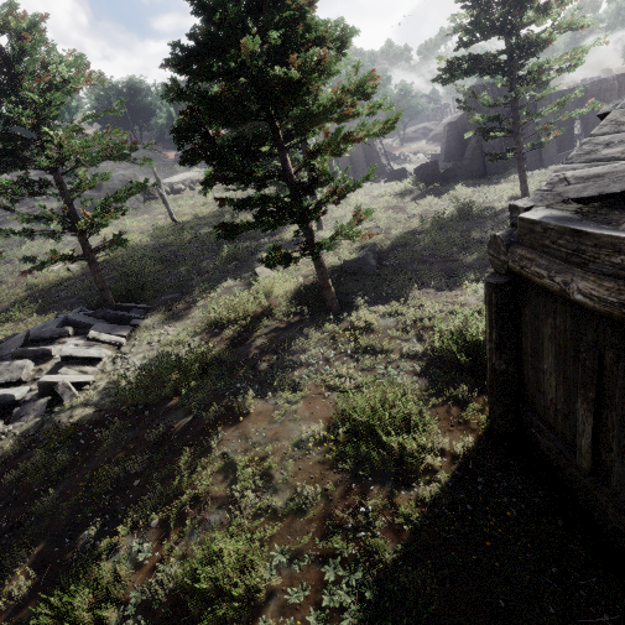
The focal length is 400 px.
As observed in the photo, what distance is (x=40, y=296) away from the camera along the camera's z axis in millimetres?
19836

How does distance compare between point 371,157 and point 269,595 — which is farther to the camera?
point 371,157

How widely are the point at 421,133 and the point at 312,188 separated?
2177 inches

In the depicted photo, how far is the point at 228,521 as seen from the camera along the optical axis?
6.24 metres

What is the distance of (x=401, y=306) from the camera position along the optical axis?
10.5 meters

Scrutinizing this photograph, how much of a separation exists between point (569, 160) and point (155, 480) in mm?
8134

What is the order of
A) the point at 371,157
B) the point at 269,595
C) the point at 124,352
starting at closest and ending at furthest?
the point at 269,595 → the point at 124,352 → the point at 371,157

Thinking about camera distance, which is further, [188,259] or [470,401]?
[188,259]

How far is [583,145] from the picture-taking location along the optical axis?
15.9 feet

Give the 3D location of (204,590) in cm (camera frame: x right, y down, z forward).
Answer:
(-136, 352, 542)

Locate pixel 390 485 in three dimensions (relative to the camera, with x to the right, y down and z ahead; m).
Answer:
(1.16, 2.54, 6.08)

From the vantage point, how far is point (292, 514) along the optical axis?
19.6 feet

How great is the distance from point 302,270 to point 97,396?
26.0 feet

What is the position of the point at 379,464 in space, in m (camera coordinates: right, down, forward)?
(1.03, 2.29, 6.23)

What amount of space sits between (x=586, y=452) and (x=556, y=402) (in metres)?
0.68

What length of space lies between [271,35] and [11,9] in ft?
31.9

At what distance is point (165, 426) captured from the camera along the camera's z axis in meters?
8.70

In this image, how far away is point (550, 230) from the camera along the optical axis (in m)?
4.20

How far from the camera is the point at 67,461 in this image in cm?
847

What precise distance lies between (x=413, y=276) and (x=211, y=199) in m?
28.0

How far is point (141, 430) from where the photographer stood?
885 cm

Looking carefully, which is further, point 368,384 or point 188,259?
point 188,259

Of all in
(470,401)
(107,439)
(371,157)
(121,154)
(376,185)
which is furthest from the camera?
(371,157)
